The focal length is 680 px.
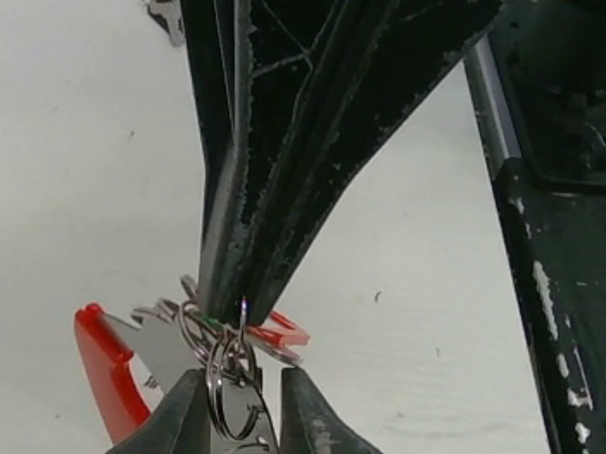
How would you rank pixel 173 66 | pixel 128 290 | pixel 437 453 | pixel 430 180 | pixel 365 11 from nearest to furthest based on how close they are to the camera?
pixel 365 11, pixel 437 453, pixel 128 290, pixel 430 180, pixel 173 66

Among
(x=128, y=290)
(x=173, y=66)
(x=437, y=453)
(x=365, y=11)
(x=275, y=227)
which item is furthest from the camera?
(x=173, y=66)

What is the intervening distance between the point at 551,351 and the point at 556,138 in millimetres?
142

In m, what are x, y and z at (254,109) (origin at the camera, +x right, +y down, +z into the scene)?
(-0.007, -0.016, 0.094)

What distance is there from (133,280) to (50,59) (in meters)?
0.18

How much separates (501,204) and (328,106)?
1.045 ft

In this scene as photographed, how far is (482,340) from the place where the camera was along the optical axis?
32.4 cm

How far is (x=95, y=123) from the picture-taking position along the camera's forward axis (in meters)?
0.39

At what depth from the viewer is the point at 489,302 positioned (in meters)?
0.34

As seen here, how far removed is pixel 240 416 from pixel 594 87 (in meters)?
0.37

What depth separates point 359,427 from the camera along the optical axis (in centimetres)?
28.5

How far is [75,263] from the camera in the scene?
0.32 m

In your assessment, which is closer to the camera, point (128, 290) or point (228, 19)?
point (228, 19)

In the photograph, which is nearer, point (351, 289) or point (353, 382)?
point (353, 382)

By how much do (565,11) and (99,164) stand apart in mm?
276

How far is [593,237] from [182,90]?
0.819 ft

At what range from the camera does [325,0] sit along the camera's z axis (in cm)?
8.4

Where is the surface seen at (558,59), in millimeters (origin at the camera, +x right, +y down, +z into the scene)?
(151, -98, 422)

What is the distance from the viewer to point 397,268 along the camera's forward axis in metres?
0.35

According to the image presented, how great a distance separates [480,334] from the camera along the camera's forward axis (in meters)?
0.33

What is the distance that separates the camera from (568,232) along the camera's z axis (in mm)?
373

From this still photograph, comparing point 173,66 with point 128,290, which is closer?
point 128,290

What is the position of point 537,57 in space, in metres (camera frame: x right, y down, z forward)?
(0.142, -0.102, 0.432)
